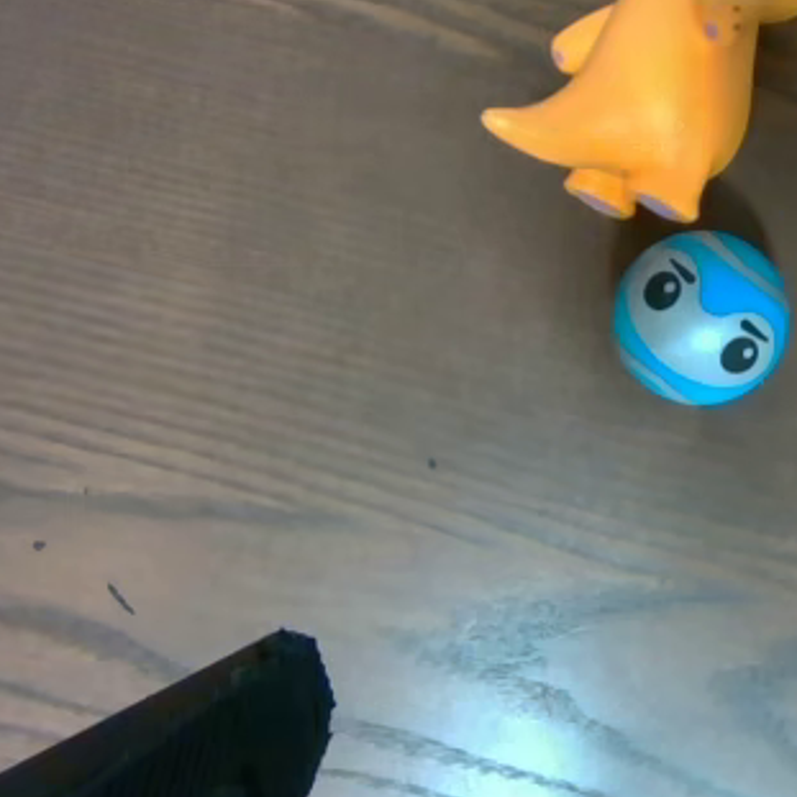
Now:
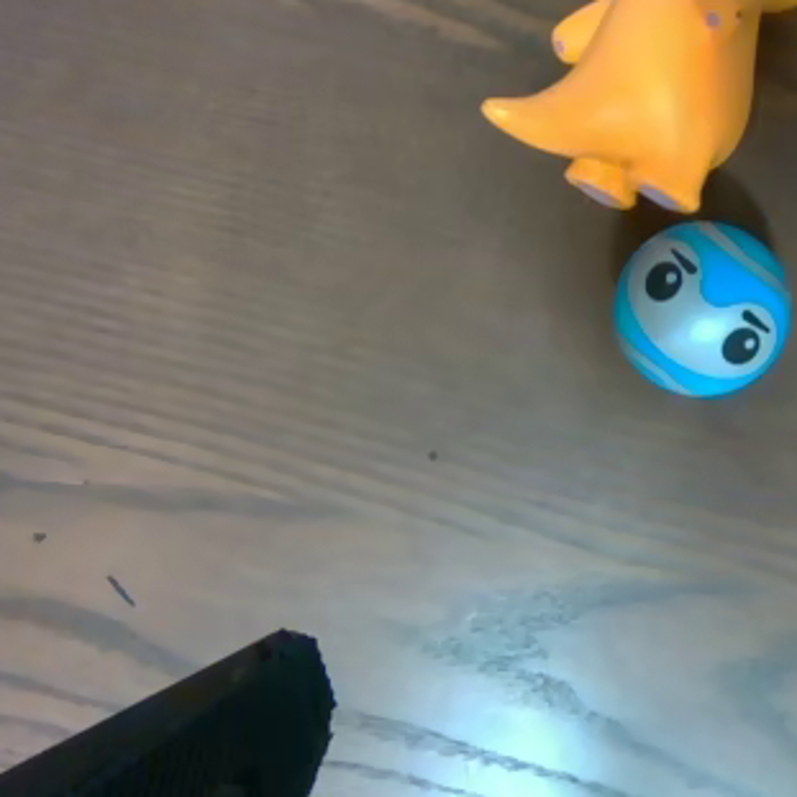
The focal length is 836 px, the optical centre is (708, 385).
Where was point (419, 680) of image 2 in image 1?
[417, 688]
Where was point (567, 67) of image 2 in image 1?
[566, 78]
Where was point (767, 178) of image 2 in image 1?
[764, 186]
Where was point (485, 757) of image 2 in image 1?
[484, 765]
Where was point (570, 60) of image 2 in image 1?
[569, 70]
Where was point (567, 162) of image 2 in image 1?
[566, 172]
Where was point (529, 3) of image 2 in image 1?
[527, 14]
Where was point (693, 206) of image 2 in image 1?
[691, 216]
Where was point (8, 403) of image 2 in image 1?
[9, 412]
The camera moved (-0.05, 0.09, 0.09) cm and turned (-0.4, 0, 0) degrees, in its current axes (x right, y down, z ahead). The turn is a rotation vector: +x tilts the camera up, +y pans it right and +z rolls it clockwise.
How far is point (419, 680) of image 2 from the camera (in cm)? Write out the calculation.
Match in image 1: (417, 688)
Lens distortion: small
Without the rotation = (417, 688) rotated by (0.4, 0, 0) degrees = (418, 681)
Disparity in x = 418 − 419 = -1 px, too small to triangulate
Depth ≈ 29.7 cm
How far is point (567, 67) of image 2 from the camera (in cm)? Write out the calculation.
Match in image 1: (566, 78)
Lens distortion: small
Without the rotation = (566, 78) rotated by (0.4, 0, 0) degrees = (566, 71)
Disparity in y = 71 − 67 = 4 px, too small to triangulate
Depth ≈ 31.6 cm
